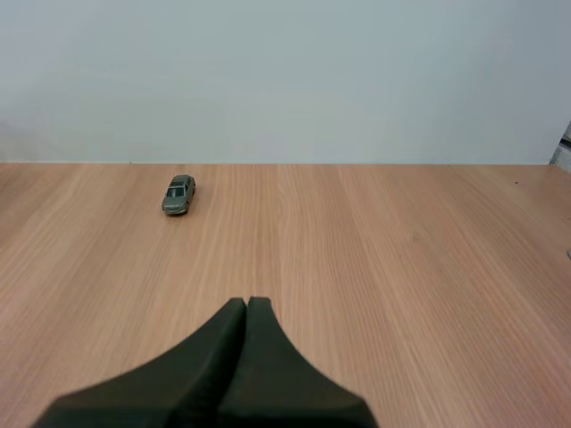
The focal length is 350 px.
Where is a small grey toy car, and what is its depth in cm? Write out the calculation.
Position in the image: (177, 200)
Opposite edges: (166, 190), (191, 199)
Span in pixels = sqrt((191 - 166)^2 + (199 - 190)^2) = 27 px
True span: about 2.8 cm
Depth = focal length * true span / span in pixels = 350 * 2.8 / 27 = 36.3 cm
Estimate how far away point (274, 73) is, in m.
0.416
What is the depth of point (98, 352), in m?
0.239
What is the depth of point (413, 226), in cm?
37.3
